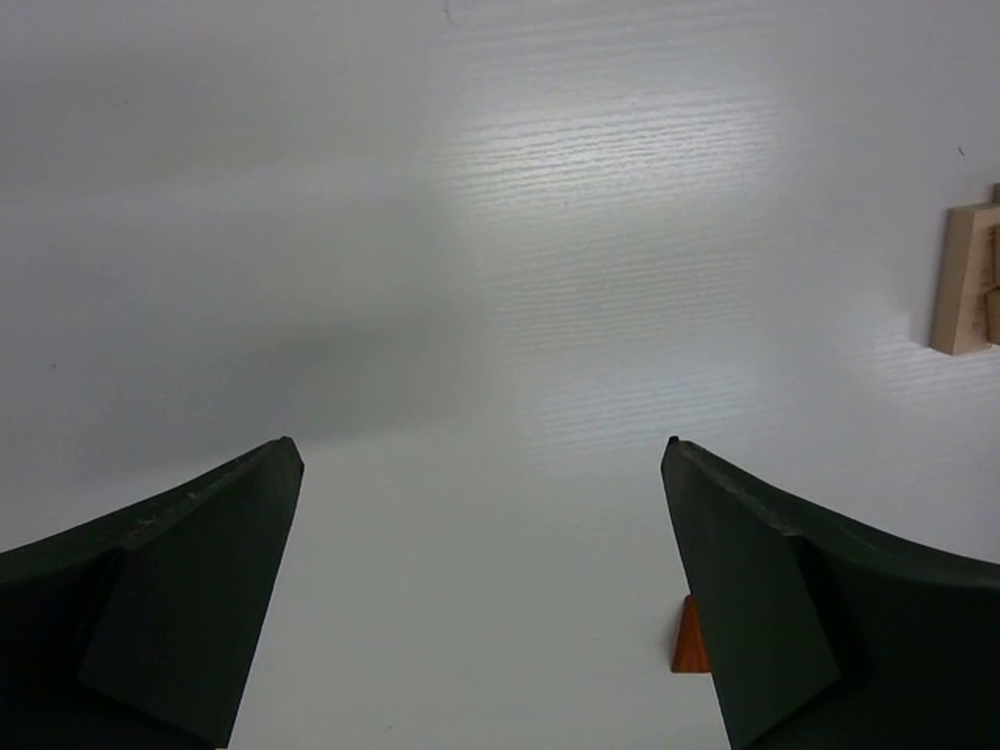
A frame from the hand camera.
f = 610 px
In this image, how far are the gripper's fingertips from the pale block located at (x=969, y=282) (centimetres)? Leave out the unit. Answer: 29.5
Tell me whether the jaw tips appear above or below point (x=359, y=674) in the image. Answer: above
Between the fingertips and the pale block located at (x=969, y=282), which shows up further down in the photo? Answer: the fingertips
